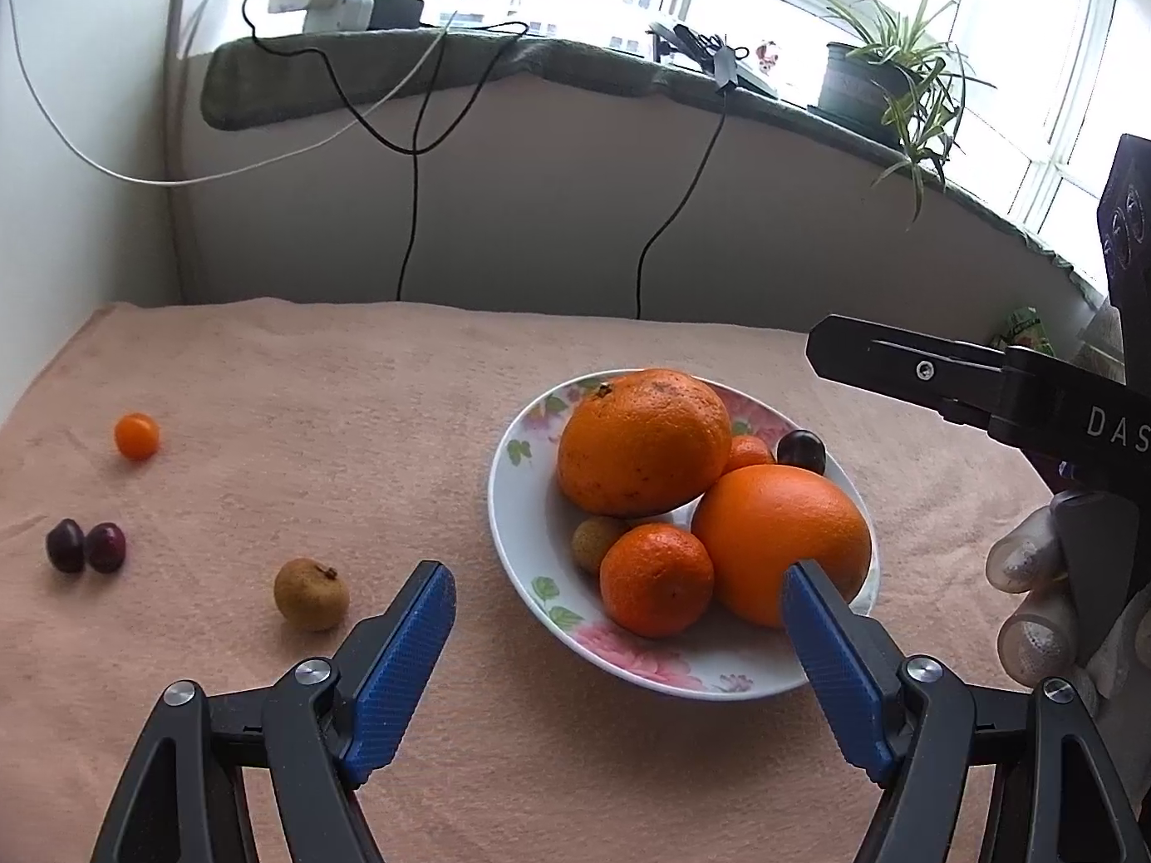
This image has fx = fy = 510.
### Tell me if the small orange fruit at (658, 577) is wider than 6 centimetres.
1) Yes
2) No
2)

